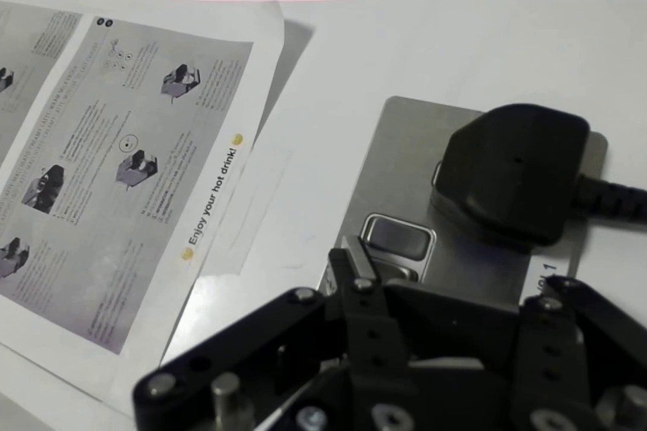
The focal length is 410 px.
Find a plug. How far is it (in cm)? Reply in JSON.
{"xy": [516, 169], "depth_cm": 14.3}
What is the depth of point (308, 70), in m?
0.212
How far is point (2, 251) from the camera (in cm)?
23.0
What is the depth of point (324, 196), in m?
0.189
